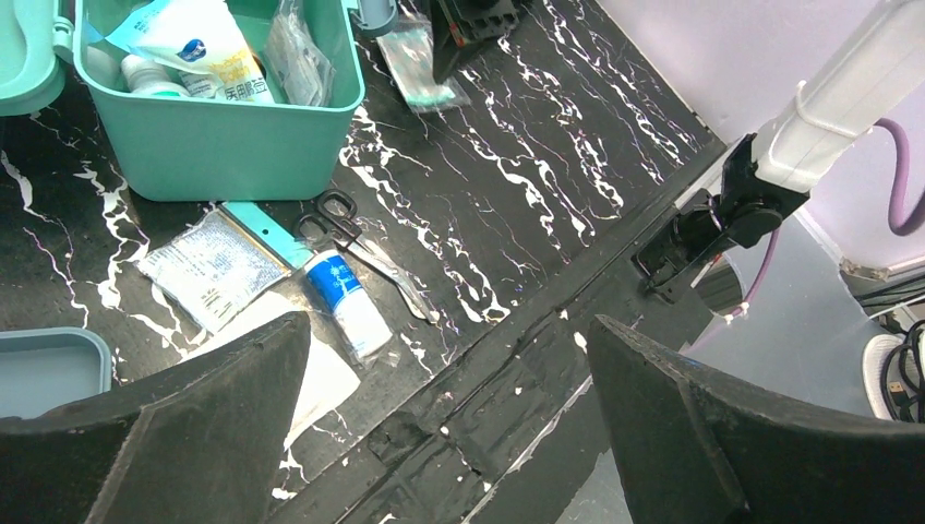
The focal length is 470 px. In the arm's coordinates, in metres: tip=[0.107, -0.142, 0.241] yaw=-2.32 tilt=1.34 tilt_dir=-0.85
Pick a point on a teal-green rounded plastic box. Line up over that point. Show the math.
Teal-green rounded plastic box: pixel (203, 150)
Where the gripper would land: (319, 416)
Offset right in the image ≈ -0.106 m
Offset up in the image ≈ 0.154 m
Image right, in the arm's axes = (cos(yaw), sin(yaw)) = (cos(-2.32), sin(-2.32)) = (-0.681, -0.732)
Image up, in the arm's axes = (-sin(yaw), cos(yaw)) = (0.732, -0.681)
Move = offset right * image right + offset up * image up = -0.106 * (-0.681, -0.732) + 0.154 * (0.732, -0.681) = (0.185, -0.027) m
Goal = tip + move = (0.107, -0.142) + (0.185, -0.027) = (0.292, -0.169) m
Distance to move = sqrt(0.185^2 + (-0.027)^2) = 0.187 m
Lined up before the move (within 0.02 m)? 0.187 >= 0.02, so no
